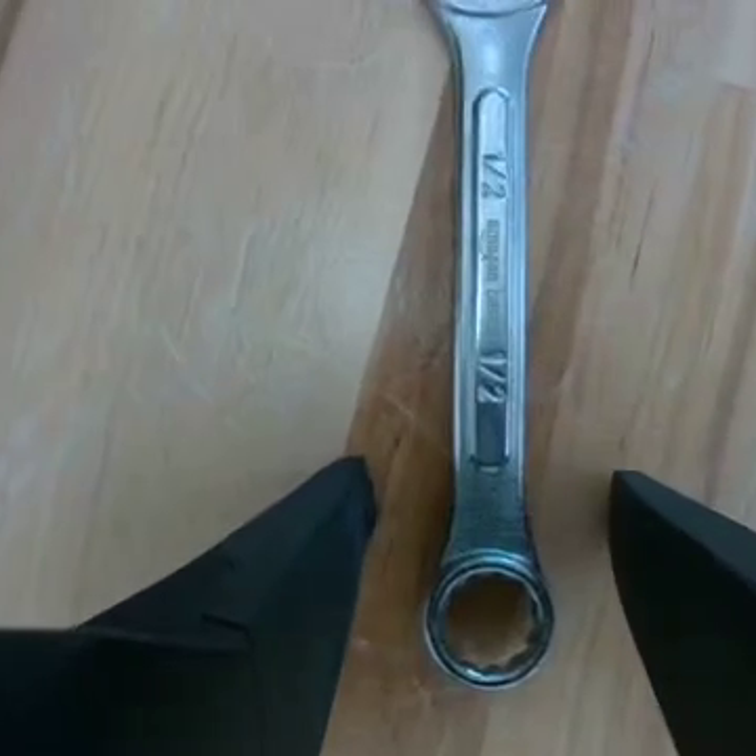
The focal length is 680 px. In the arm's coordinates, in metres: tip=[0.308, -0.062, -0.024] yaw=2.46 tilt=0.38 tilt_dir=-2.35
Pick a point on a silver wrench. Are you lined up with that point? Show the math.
Silver wrench: pixel (492, 318)
Spot straight below the gripper: (480, 503)
Gap right in the image ≈ -0.001 m
Gap up in the image ≈ 0.027 m
Image right, in the arm's axes = (cos(yaw), sin(yaw)) = (cos(2.46), sin(2.46)) = (-0.777, 0.630)
Image up, in the arm's axes = (-sin(yaw), cos(yaw)) = (-0.630, -0.777)
Move = gap right × image right + gap up × image up = -0.001 × (-0.777, 0.630) + 0.027 × (-0.630, -0.777) = (-0.016, -0.022) m
Goal = tip + move = (0.308, -0.062) + (-0.016, -0.022) = (0.292, -0.084) m
Length of the move = √((-0.016)² + (-0.022)²) = 0.027 m
Lined up (within 0.02 m)? 0.027 ≥ 0.02, so no
